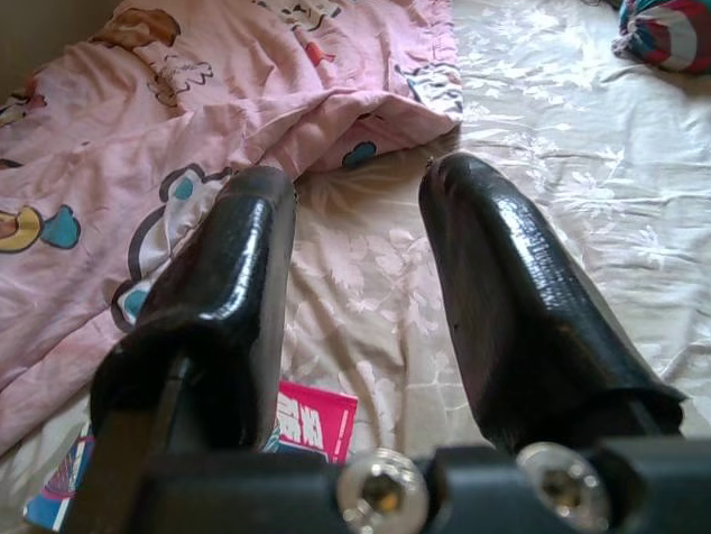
Looking through the camera, the book seen at (x=314, y=426) is about thirty-eight centimetres away.
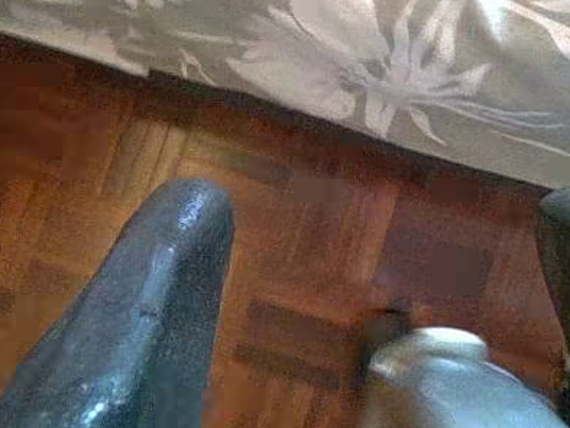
Looking through the camera, the parquet floor seen at (x=36, y=194) is about seventy-three centimetres away.
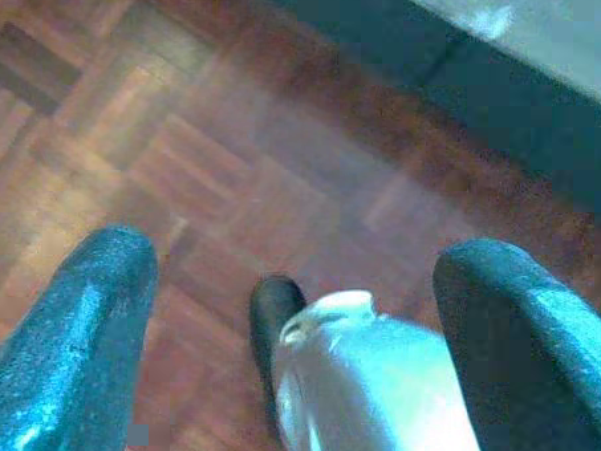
Looking through the camera, the spot at pixel (x=13, y=104) is about sixty-six centimetres away.
